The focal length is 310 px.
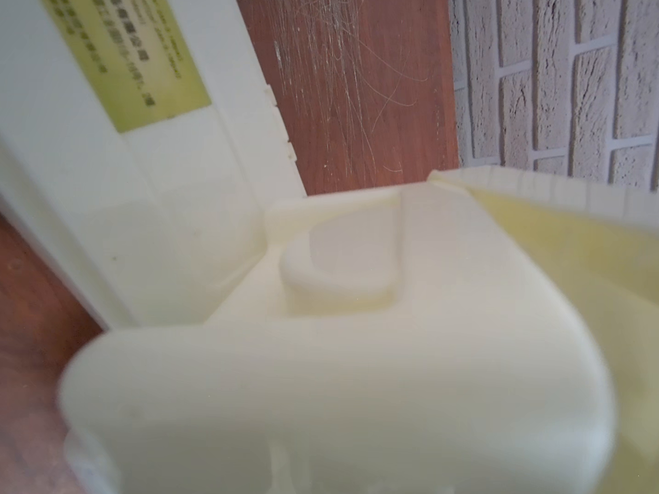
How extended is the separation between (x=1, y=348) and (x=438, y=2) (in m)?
0.51

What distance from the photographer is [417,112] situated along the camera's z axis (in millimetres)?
375

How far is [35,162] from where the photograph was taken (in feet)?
0.25

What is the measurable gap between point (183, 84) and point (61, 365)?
0.13 m

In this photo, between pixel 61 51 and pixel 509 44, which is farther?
pixel 509 44

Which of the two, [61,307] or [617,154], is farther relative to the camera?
[617,154]

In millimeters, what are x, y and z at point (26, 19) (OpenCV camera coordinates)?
(-67, -48, 75)

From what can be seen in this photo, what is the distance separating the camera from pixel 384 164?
1.075 feet

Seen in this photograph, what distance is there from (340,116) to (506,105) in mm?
338

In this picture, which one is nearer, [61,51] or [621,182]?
[61,51]

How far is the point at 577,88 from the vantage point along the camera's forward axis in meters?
0.40

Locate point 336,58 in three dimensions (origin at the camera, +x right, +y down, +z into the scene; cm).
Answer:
(0.7, -15.0, 26.9)

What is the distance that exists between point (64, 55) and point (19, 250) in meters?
0.10

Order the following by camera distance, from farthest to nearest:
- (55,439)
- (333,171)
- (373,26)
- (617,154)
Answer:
(617,154) → (373,26) → (333,171) → (55,439)

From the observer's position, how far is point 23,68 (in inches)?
2.96

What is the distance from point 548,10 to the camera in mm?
400

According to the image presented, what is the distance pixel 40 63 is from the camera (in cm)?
7.7

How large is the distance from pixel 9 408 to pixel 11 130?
122mm

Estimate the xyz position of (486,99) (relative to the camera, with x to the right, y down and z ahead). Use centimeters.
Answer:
(25.0, -21.6, 48.0)

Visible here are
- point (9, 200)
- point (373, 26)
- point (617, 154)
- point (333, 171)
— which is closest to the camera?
point (9, 200)

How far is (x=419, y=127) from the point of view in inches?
14.90

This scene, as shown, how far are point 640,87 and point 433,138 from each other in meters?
0.25

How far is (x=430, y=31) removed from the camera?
0.39 m
